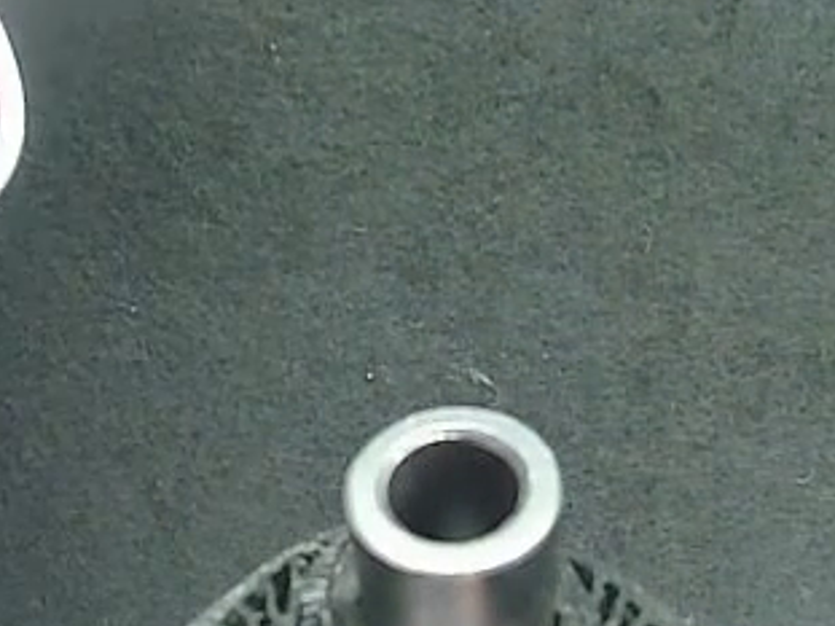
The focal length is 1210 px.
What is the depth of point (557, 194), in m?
0.225
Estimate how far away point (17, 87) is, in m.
0.218
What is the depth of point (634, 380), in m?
0.227
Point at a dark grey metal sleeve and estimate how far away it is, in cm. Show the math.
Position in the image: (452, 498)
Endpoints: (358, 593), (557, 593)
Size in pixels = 557 - 358 = 199 px
Physical size: about 1.9 cm
Depth = focal length * physical size / size in pixels = 1210 * 1.9 / 199 = 11.6 cm
